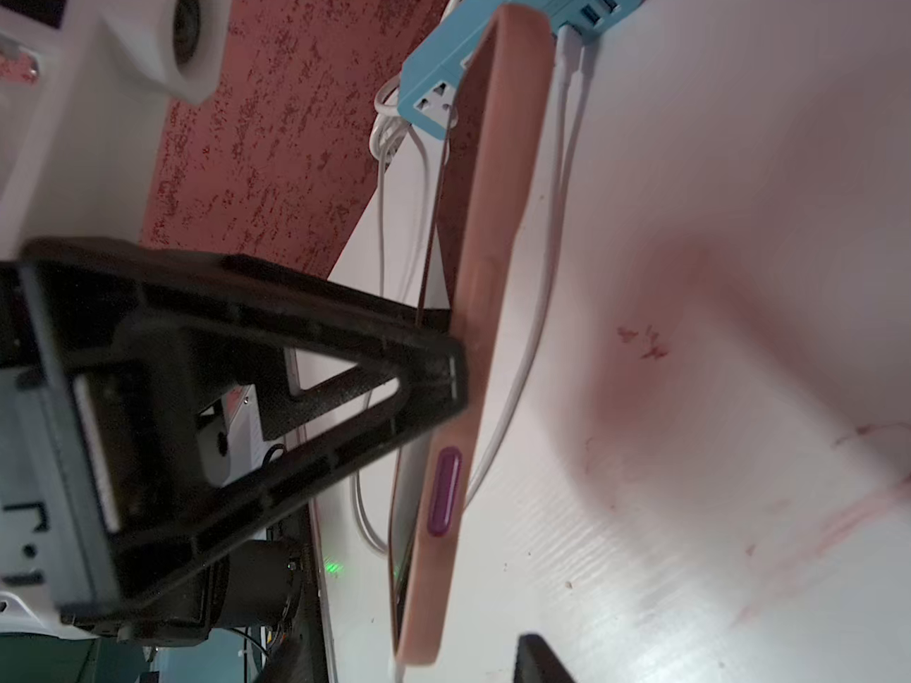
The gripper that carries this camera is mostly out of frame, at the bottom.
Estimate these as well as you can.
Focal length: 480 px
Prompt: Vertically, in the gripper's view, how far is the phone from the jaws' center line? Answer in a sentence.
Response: The phone is 3.8 in up.

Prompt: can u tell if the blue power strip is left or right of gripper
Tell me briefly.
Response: Right, as far as I can tell.

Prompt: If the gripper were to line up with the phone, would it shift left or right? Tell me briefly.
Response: Easy: right.

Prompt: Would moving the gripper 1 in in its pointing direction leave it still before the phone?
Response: yes

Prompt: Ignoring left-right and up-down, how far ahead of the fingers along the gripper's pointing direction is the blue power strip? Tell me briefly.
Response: Around 9.2 in to go.

